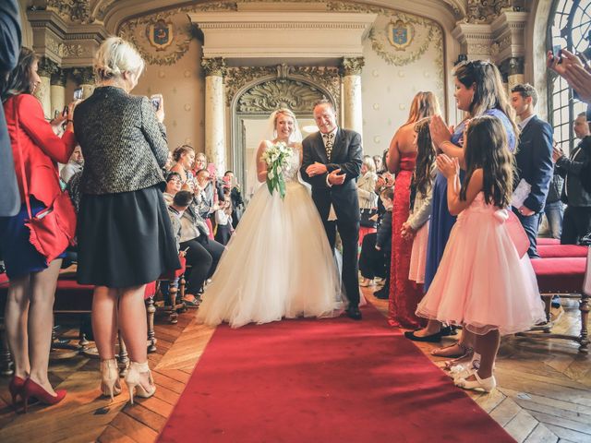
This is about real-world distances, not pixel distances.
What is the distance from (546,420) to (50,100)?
1083cm

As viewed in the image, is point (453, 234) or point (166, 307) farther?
point (166, 307)

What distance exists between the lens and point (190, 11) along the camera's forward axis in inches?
432

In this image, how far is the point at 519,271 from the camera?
2.20 metres

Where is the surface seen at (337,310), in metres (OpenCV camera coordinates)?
(0.37, 0.77, 4.00)

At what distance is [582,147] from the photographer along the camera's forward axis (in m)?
1.73

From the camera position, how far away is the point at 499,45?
34.2 ft

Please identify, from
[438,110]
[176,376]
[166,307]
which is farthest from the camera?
[166,307]

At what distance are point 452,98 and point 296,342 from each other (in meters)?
9.34

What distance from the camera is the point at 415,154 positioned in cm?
356

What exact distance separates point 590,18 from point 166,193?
26.2ft

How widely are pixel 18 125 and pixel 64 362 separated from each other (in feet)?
5.12

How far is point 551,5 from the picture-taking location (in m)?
9.38

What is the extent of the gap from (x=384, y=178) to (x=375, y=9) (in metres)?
6.62

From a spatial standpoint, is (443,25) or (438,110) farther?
(443,25)

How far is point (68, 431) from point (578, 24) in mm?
10185

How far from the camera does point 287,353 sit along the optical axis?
9.66ft

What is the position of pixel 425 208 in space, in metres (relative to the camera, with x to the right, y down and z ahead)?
(0.93, -0.10, 3.31)

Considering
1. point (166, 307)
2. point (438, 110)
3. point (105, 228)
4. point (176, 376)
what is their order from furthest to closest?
1. point (166, 307)
2. point (438, 110)
3. point (176, 376)
4. point (105, 228)

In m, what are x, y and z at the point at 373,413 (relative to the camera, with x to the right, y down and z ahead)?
(0.34, 0.85, 2.02)

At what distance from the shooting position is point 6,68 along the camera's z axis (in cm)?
127

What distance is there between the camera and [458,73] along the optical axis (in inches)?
105

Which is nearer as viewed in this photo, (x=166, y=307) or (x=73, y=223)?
(x=73, y=223)
